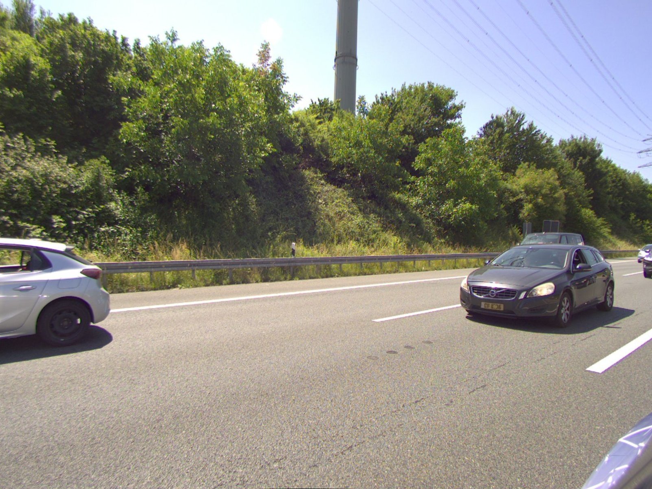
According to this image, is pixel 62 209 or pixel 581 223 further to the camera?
pixel 581 223

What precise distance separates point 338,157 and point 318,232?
27.4 ft

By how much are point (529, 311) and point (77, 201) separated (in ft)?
47.6

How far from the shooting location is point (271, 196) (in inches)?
899

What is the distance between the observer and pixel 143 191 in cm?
1821

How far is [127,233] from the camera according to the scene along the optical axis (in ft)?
47.7

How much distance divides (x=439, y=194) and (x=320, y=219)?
53.8 feet

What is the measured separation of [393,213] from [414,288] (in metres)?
16.2

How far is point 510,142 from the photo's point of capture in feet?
155

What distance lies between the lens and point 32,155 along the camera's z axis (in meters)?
15.1

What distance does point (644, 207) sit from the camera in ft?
267

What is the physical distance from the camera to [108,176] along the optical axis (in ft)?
49.7

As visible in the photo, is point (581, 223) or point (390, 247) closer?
point (390, 247)

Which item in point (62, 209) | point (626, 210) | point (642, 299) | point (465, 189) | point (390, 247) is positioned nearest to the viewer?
point (642, 299)

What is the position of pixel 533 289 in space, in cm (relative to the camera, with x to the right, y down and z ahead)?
(350, 73, 701)

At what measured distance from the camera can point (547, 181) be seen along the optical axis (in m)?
42.2

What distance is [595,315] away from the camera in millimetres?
8410

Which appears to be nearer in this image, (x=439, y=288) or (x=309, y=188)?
(x=439, y=288)

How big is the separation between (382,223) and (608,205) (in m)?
60.2

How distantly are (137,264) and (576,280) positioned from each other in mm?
10869

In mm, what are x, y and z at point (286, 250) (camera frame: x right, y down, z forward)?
(-1676, 221, 16804)

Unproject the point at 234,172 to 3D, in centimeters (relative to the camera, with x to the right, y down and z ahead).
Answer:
(-461, -346, 1998)

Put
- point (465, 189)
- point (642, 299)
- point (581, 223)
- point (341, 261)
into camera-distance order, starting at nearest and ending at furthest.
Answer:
1. point (642, 299)
2. point (341, 261)
3. point (465, 189)
4. point (581, 223)
